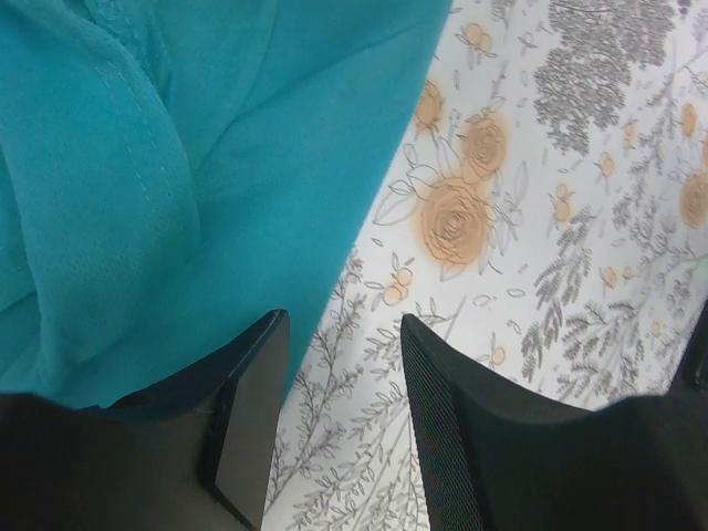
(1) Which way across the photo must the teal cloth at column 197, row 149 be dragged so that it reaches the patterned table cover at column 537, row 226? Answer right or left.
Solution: right
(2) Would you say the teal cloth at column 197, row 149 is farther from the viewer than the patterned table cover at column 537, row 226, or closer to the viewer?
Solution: closer
